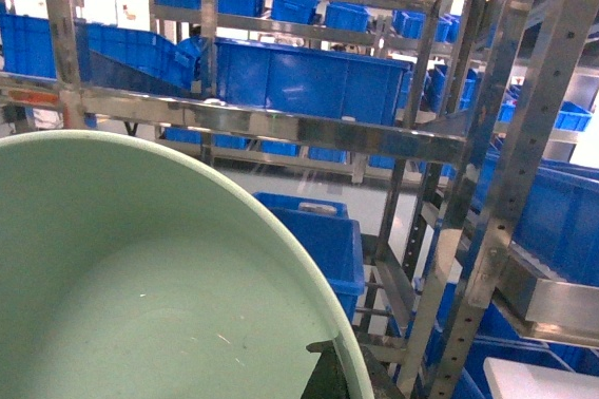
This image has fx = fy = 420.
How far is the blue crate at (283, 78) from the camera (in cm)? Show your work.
Real size ≈ 43.0 cm
Edge pixels: (219, 70), (398, 93)
Size in the image = √((398 − 219)² + (93 − 70)²) = 180 px
Depth = focal length × real size / size in the image = 420 × 43.0 / 180 = 100.3 cm
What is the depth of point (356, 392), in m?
0.076
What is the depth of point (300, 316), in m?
0.097
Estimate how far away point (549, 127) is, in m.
0.661
